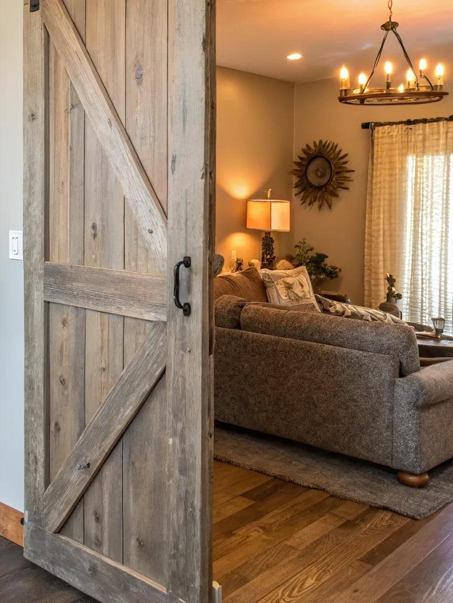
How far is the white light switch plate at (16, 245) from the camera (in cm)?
275.2
